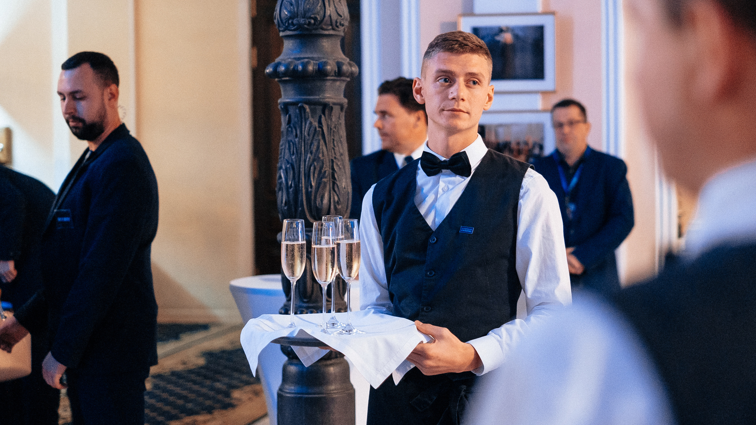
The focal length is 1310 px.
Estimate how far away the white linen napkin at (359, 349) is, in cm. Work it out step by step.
Endpoints: (241, 331), (410, 352)
Physical size ≈ 34.7 cm
Size in the image = sqrt((410 - 241)^2 + (352 - 331)^2) = 170 px
Distance from the camera = focal length * physical size / size in the image = 1310 * 34.7 / 170 = 267.4 cm
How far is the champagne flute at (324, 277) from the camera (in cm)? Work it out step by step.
Endpoints: (322, 221), (327, 332)
Physical size ≈ 22.7 cm
Size in the image = sqrt((327 - 322)^2 + (332 - 221)^2) = 111 px
Distance from the camera = focal length * physical size / size in the image = 1310 * 22.7 / 111 = 267.9 cm
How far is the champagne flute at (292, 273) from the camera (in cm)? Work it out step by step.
Endpoints: (293, 219), (293, 327)
Physical size ≈ 22.6 cm
Size in the image = 327 - 219 = 108 px
Distance from the camera = focal length * physical size / size in the image = 1310 * 22.6 / 108 = 274.1 cm
